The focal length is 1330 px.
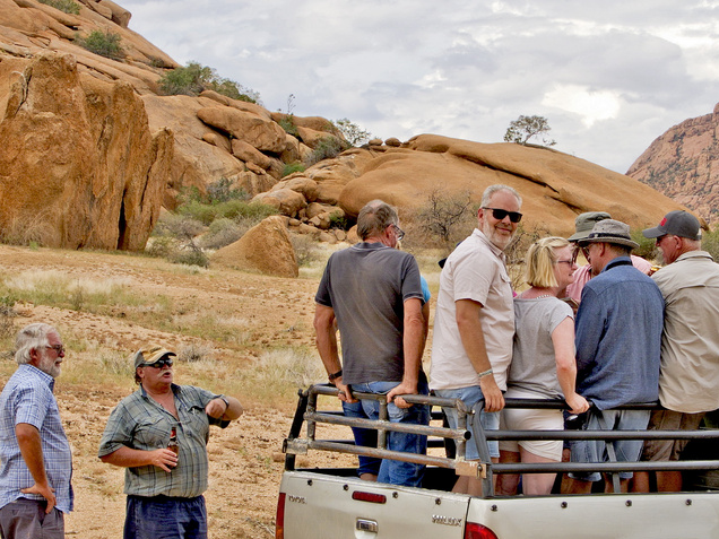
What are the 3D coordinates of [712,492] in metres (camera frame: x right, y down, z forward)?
(1.66, 1.05, 6.14)

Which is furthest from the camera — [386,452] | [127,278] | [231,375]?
[127,278]

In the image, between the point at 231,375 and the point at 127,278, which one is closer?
the point at 231,375

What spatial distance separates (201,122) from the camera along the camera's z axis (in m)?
70.0

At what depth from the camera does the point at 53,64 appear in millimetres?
37455

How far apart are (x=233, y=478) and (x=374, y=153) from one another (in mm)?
52654

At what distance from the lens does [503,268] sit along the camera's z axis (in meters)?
6.54

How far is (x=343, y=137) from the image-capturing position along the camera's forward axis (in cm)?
7899

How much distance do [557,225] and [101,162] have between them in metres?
21.2

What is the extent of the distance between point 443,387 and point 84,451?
21.9 feet

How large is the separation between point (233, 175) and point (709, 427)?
5919 centimetres

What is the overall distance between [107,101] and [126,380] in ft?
79.9

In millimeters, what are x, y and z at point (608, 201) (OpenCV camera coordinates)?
(11011, -2980, 58150)

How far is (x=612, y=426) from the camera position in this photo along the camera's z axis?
6487mm

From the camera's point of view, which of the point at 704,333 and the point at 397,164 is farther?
the point at 397,164

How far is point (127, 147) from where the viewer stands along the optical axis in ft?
131

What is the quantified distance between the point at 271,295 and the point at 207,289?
5.16 ft

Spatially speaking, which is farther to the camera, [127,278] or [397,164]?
[397,164]

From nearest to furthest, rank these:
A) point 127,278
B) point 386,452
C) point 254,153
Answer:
point 386,452, point 127,278, point 254,153

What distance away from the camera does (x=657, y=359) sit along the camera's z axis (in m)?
6.44

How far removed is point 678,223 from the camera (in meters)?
6.90

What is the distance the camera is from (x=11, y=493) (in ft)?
21.8

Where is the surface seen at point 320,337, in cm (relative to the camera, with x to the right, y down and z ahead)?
(-21, 38, 752)
